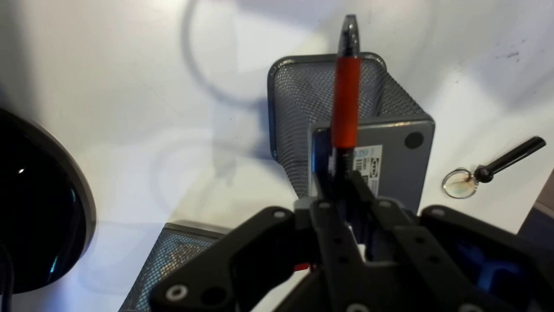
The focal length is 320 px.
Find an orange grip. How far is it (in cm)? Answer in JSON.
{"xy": [347, 75], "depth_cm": 13.8}
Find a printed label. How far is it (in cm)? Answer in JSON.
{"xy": [368, 154], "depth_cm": 17.2}
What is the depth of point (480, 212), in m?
0.355
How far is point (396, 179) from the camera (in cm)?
18.1
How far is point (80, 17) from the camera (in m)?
0.220
